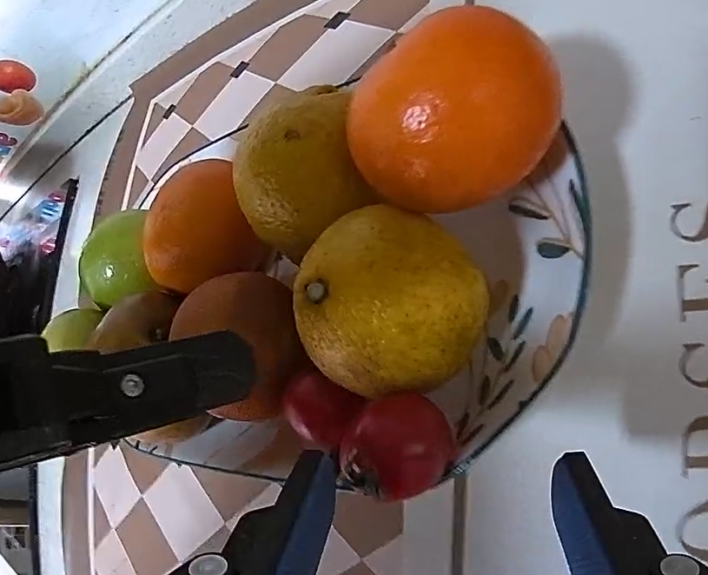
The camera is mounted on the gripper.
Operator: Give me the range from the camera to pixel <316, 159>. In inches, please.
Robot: Approx. 6 inches.
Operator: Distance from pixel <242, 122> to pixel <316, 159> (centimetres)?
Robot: Approx. 17 centimetres.
